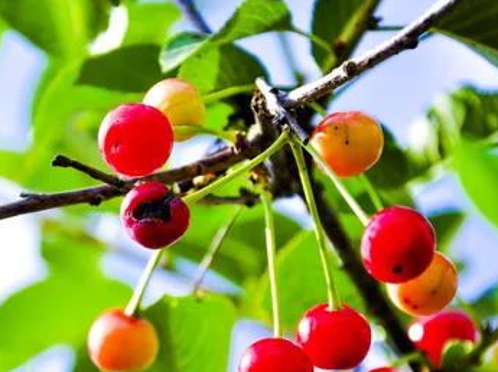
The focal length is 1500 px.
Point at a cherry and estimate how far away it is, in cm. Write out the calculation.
Pixel: (397, 244)
Edge pixels: (378, 279), (416, 211)
Apparent span = sqrt((416 - 378)^2 + (279 - 211)^2) = 78 px
Real span ≈ 1.7 cm
Distance from the camera = focal length * real span / apparent span = 1500 * 1.7 / 78 = 32.7 cm
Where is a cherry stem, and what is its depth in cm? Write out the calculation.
Pixel: (318, 229)
Edge pixels: (296, 144), (337, 310)
Apparent span = sqrt((337 - 296)^2 + (310 - 144)^2) = 171 px
Real span ≈ 4.0 cm
Distance from the camera = focal length * real span / apparent span = 1500 * 4.0 / 171 = 35.1 cm
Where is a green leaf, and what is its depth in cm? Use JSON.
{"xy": [469, 126], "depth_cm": 44.9}
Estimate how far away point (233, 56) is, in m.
0.37
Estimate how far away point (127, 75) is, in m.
0.40
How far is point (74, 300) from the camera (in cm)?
51.2
